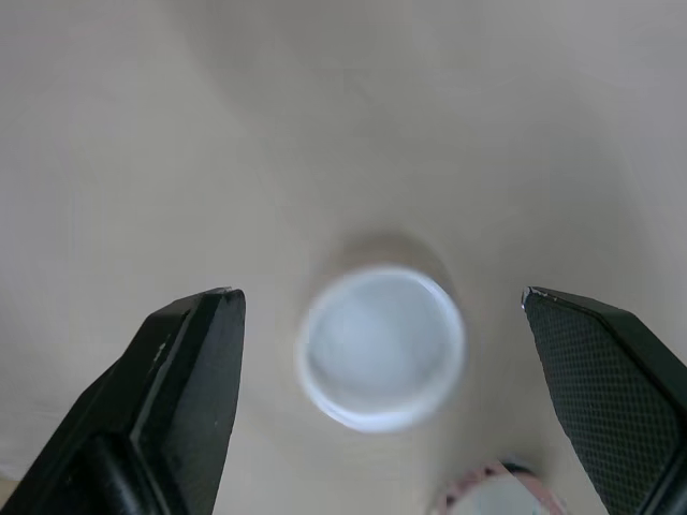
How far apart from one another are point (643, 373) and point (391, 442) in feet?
0.377

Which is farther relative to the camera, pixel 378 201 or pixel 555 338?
pixel 378 201

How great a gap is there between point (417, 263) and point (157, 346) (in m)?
0.107

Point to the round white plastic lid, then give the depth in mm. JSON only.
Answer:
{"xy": [381, 347], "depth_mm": 155}

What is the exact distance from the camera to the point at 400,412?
15.9 cm

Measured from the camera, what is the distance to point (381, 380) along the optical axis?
15.6cm

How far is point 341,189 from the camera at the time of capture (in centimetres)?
14.5

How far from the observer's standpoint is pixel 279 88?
13.5 cm

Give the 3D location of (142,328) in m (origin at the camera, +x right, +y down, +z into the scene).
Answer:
(-0.034, 0.012, 0.068)

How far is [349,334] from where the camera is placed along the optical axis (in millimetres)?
152

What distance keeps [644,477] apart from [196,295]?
0.081 m

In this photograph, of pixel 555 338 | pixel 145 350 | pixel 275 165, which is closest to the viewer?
pixel 145 350

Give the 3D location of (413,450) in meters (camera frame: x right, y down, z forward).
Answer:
(0.027, 0.075, 0.163)

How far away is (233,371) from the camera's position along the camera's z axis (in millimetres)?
89

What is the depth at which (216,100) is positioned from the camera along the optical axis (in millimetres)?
132

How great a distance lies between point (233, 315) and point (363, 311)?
71 mm

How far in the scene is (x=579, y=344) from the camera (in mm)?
79

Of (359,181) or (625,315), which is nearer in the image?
(625,315)
